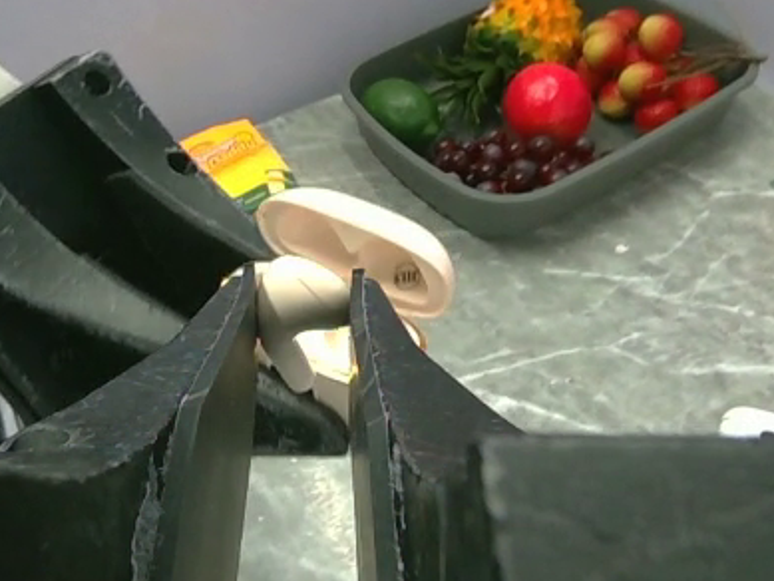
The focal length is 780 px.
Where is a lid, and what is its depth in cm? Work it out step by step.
Pixel: (327, 225)
Edges: (267, 199), (452, 290)
Size in pixels = √((452 − 267)² + (290 − 199)²) = 206 px
Real size ≈ 5.1 cm
Distance from the camera = focal length × real size / size in pixels = 780 × 5.1 / 206 = 19.3 cm
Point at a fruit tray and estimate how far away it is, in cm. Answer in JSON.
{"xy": [623, 154], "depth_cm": 62.3}
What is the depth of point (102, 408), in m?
0.085
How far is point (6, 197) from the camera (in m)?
0.195
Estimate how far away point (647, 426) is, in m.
0.519
